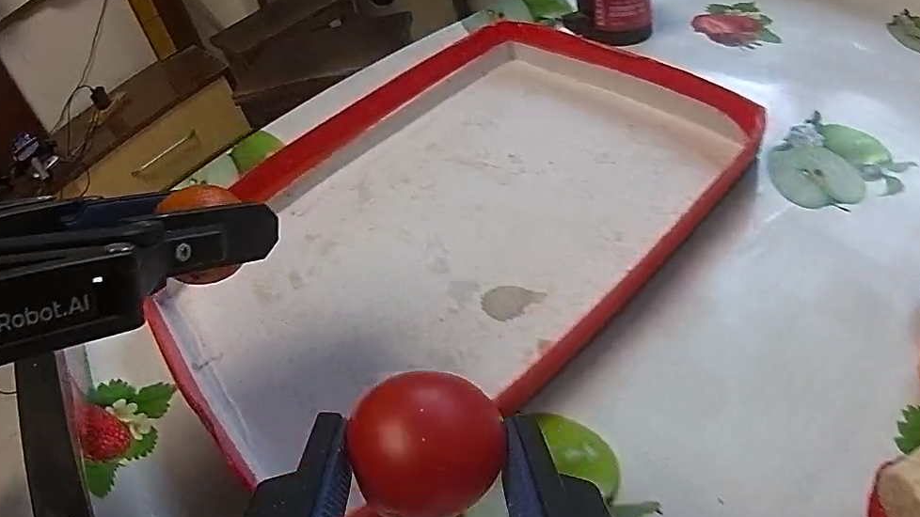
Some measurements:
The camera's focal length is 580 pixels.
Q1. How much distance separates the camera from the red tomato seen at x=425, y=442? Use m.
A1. ~0.108 m

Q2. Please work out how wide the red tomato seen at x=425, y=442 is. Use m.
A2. ~0.031 m

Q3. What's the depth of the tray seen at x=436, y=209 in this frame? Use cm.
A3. ~30.3 cm

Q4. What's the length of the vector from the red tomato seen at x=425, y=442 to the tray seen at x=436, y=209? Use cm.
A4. ~20.7 cm

